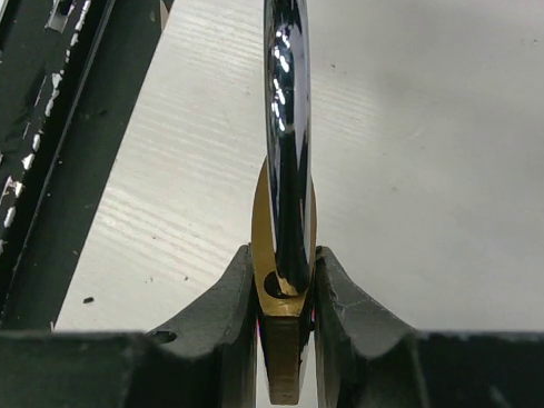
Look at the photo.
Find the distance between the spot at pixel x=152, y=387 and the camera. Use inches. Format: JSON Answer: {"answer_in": 1.4}
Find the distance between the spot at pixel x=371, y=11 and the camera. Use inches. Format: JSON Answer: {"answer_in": 9.1}
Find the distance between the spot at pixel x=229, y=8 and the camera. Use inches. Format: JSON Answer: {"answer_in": 9.5}
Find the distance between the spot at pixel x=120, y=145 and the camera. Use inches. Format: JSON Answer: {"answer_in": 10.5}
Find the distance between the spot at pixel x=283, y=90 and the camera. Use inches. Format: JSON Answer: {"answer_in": 3.0}
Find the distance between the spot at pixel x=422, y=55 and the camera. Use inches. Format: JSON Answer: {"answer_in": 8.9}
